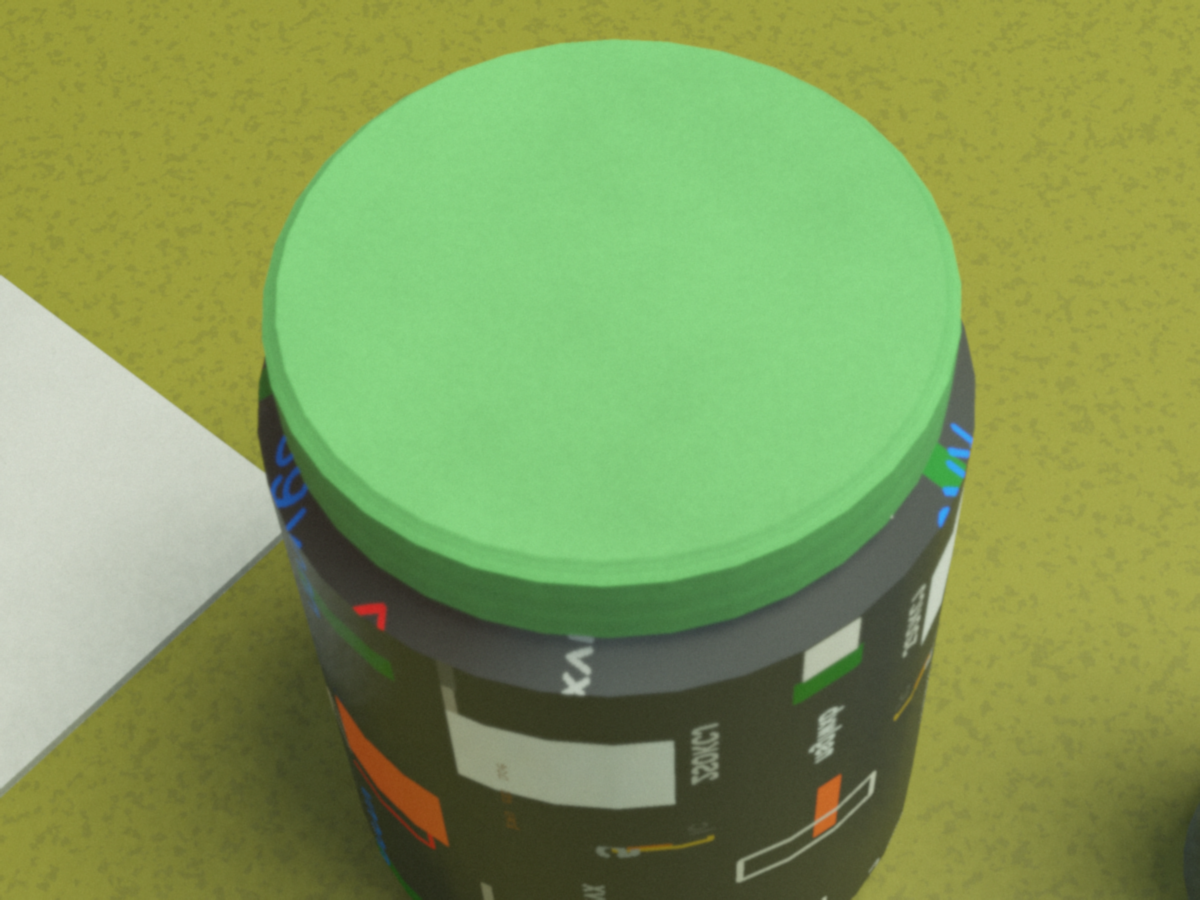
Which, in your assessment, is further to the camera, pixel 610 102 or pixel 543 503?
pixel 610 102

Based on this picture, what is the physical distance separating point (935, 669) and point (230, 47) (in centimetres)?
19.9

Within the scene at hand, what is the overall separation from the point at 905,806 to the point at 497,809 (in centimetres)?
9.2

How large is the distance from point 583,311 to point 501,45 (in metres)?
0.20

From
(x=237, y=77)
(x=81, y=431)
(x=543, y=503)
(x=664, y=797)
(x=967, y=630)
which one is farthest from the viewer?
(x=237, y=77)

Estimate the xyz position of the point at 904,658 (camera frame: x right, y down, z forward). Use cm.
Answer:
(3.9, 2.6, 27.1)

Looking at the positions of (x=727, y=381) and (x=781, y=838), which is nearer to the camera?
(x=727, y=381)

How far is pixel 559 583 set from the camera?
0.751ft

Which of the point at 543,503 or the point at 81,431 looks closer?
the point at 543,503

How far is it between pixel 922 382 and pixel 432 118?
7.1cm

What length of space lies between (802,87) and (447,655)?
3.31 inches

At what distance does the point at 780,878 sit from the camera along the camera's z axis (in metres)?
0.29

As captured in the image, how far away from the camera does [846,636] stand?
248 millimetres

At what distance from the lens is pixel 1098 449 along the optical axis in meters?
0.38

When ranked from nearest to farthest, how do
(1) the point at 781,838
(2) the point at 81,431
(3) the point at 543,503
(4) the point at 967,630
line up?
(3) the point at 543,503 < (1) the point at 781,838 < (4) the point at 967,630 < (2) the point at 81,431

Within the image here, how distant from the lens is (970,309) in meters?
0.40

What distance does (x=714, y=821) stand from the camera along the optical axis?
0.27 m

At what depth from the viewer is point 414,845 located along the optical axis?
30.2cm

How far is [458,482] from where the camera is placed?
23.4cm

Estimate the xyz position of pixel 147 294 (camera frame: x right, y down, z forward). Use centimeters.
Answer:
(-8.6, -2.9, 40.5)

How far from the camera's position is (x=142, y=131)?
0.43m

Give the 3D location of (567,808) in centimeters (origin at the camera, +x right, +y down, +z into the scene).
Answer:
(-0.4, 4.5, 26.6)

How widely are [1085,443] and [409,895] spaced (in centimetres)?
14.4
